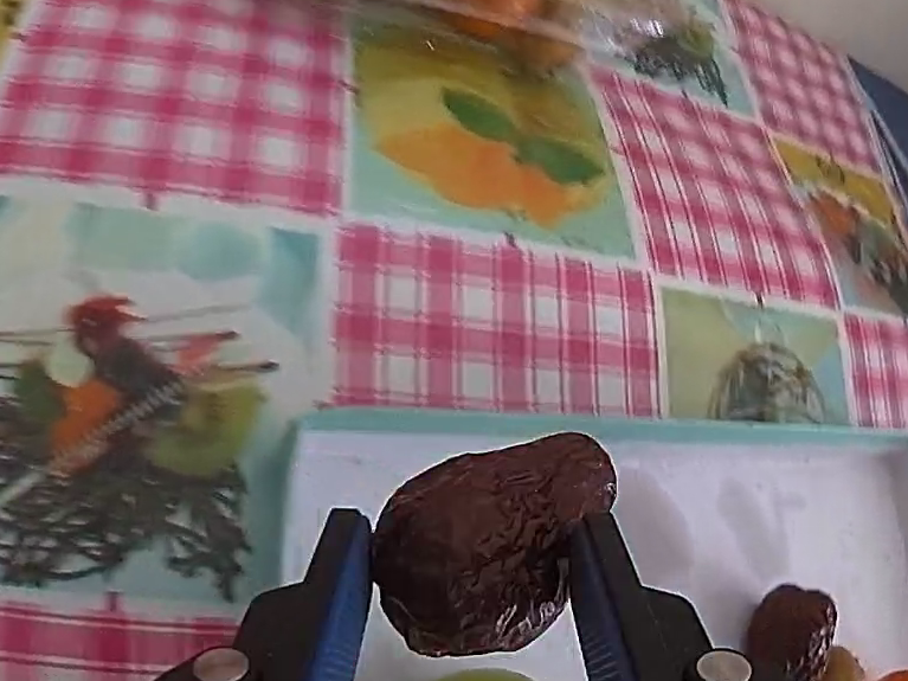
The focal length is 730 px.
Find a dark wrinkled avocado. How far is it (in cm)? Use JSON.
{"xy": [472, 538], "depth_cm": 10.4}
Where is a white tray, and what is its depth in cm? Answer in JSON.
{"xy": [729, 511], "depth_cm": 24.5}
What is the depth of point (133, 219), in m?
0.197
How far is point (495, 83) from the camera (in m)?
0.283
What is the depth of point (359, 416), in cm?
17.7
